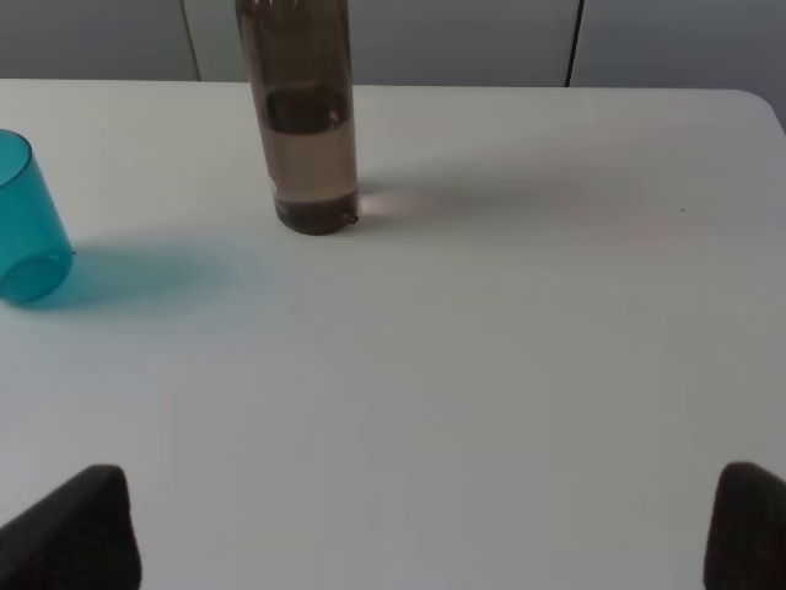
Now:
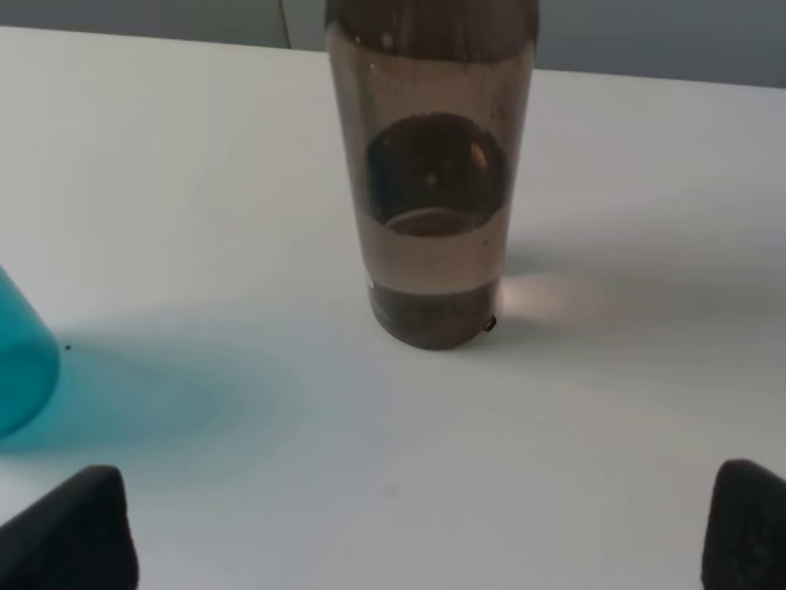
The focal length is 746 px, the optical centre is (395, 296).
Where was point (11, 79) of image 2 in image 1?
out of view
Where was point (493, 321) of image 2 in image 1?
[356, 218]
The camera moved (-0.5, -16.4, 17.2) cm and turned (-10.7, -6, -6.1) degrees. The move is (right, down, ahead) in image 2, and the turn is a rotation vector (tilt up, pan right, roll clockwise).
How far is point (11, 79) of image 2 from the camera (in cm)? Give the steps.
In image 1: out of view, so can't triangulate
Estimated depth ≈ 47.7 cm
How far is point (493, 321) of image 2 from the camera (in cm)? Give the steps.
In image 1: (356, 218)
Lens distortion: small
Without the rotation = (356, 218) rotated by (10.7, 6, 6.1) degrees = (451, 73)
Shift in y = 73 - 321 = -248 px
Pixels from centre = 73 - 296 = -223 px
Depth = (focal length · move down - pixels from centre · move ahead) / shift = (746 · (-16.4) - (-223) · 17.2) / (-248) = (-12234.4 - (-3835.6)) / (-248) = -8398.8 / (-248) = 33.9 cm
